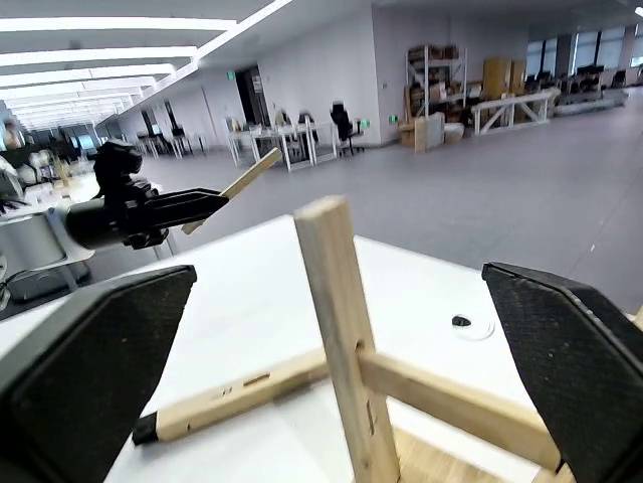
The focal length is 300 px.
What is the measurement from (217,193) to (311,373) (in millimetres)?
236

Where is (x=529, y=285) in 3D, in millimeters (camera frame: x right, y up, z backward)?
(48, -7, -75)

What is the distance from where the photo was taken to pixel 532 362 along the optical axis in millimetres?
75

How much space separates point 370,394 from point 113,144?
12.98 inches

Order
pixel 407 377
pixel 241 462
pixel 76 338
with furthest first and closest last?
pixel 241 462
pixel 407 377
pixel 76 338

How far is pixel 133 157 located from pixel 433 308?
0.424 metres

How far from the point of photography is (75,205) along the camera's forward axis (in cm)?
31.5

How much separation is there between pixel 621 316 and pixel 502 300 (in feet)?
0.091

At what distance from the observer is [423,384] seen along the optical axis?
17.7 cm

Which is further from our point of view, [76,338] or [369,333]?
[369,333]

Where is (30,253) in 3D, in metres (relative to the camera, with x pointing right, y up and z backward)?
(-0.297, 0.003, -0.297)

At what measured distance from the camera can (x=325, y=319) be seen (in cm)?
19.7

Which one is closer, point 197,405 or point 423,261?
point 197,405

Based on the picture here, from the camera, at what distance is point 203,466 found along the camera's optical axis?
0.295 meters

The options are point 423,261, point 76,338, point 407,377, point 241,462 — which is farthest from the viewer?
point 423,261

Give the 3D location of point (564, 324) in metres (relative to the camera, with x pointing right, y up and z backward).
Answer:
(0.049, -0.015, -0.066)

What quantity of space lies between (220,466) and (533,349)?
32.2cm

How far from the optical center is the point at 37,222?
294mm

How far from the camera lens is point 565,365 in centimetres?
6.6

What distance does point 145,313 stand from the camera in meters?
0.074

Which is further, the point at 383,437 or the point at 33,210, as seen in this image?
the point at 33,210

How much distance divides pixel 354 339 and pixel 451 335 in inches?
9.94

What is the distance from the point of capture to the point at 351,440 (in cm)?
21.1
